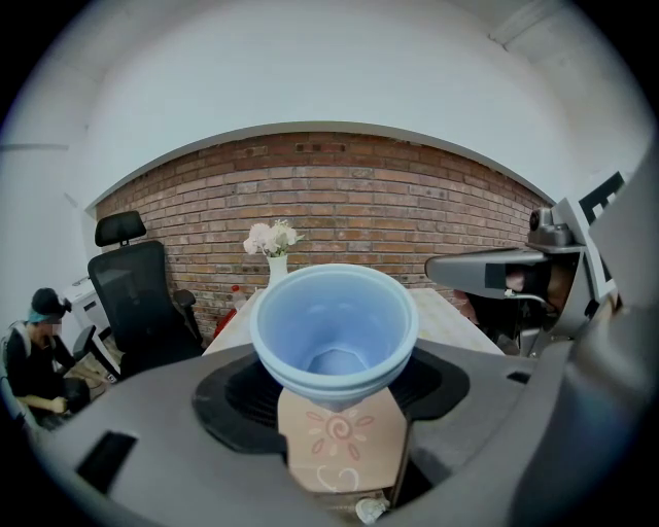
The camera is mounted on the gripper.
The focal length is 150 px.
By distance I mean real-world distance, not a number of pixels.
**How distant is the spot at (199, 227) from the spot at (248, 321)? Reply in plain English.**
The straight-line distance between the spot at (248, 321) and the spot at (199, 227) is 0.651 m.

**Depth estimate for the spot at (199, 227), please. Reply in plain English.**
The scene depth at the spot at (199, 227) is 0.700 m.

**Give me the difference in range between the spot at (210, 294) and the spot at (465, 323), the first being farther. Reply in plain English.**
Seen from the camera, the spot at (210, 294) lies further off than the spot at (465, 323) by about 0.423 m.

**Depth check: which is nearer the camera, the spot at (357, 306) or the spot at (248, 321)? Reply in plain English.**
The spot at (357, 306) and the spot at (248, 321) differ in depth, and the closer of them is the spot at (357, 306).

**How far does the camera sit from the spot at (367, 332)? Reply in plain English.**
From where the picture was taken, the spot at (367, 332) is about 0.095 m away.

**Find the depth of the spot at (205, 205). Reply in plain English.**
Measured from the camera, the spot at (205, 205) is 0.666 m away.

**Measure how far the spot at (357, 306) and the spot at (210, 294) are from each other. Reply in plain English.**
The spot at (357, 306) and the spot at (210, 294) are 1.074 m apart.

